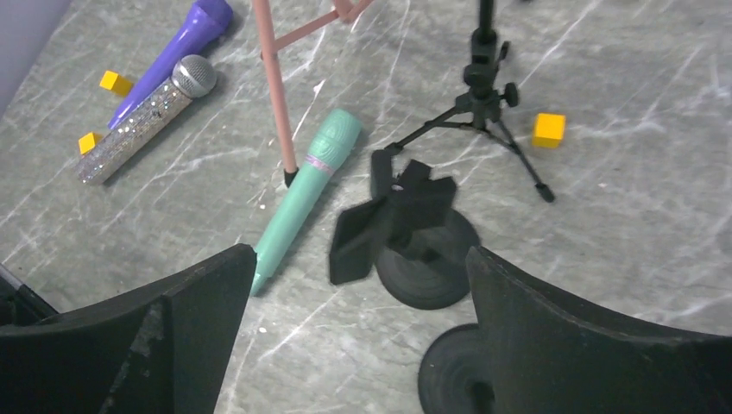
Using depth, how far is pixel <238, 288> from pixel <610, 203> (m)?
~0.362 m

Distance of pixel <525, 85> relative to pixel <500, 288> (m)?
~0.357 m

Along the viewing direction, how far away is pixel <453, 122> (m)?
~0.381 m

